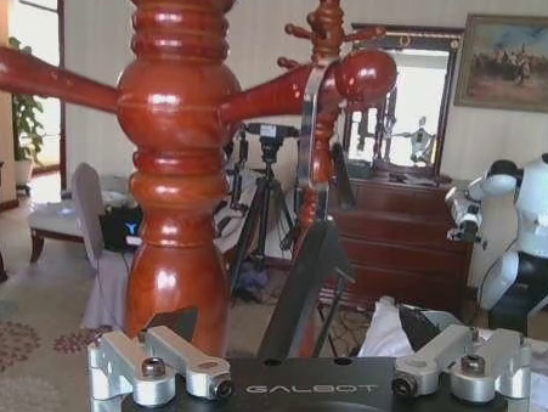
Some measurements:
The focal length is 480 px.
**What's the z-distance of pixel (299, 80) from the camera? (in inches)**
It's roughly 10.7 in from the lens.

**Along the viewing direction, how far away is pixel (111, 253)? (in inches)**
Depth: 104.6 in.

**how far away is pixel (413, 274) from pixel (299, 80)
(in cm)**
It's about 307.2 cm.

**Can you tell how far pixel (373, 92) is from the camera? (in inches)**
It's 10.2 in away.

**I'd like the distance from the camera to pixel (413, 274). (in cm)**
I'd say 316.0 cm.

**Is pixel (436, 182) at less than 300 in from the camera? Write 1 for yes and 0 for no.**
1

